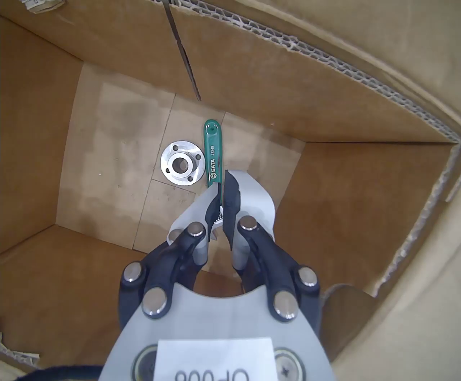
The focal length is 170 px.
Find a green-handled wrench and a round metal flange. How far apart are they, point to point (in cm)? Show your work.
Green-handled wrench: pixel (212, 152), depth ≈ 21.1 cm
Round metal flange: pixel (182, 163), depth ≈ 22.4 cm
Difference across the image ≈ 4.2 cm
Depth difference = 22.4 - 21.1 = 1.3 cm
Distance = sqrt(difference across the image^2 + depth difference^2) = sqrt(4.2^2 + 1.3^2) = 4.4 cm
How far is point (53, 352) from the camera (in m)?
0.113
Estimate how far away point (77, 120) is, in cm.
20.8
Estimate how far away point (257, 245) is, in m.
0.079
